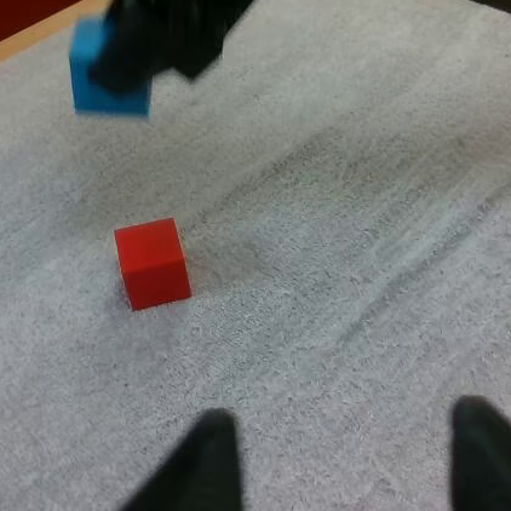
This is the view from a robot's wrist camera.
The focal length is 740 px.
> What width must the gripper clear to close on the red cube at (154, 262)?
I'd estimate 40 millimeters.
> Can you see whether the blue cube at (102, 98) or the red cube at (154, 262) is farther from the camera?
My answer is the red cube.
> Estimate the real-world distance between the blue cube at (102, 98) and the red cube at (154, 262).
Somewhere around 110 millimeters.
